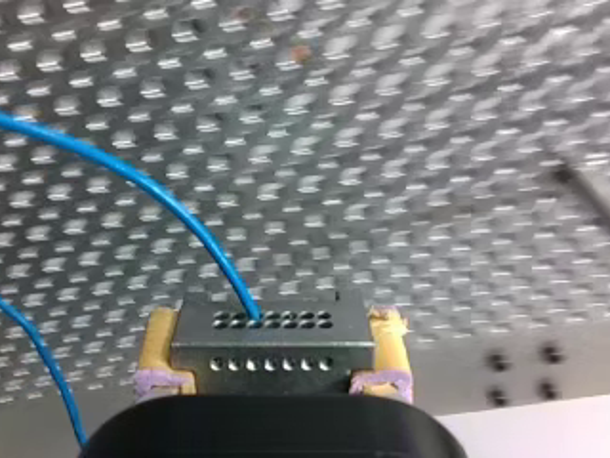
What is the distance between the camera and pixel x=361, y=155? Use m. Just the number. 0.262
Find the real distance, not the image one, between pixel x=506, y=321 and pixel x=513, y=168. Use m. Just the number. 0.091
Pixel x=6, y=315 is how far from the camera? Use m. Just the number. 0.311
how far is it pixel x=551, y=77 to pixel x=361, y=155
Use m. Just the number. 0.083
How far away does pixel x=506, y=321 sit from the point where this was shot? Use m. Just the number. 0.315
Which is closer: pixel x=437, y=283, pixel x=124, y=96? pixel x=124, y=96
